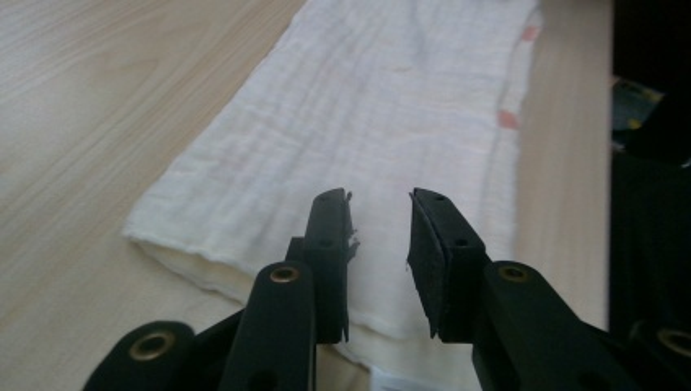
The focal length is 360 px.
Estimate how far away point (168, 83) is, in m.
0.172
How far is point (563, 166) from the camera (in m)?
0.191
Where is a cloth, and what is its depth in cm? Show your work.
Position in the image: (367, 139)
Endpoints: (175, 160), (514, 200)
Span in pixels = sqrt((514 - 175)**2 + (200 - 160)**2) = 341 px
Actual span ~ 15.8 cm
Distance from the camera = focal length * actual span / span in pixels = 360 * 15.8 / 341 = 16.7 cm
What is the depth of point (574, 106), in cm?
22.0
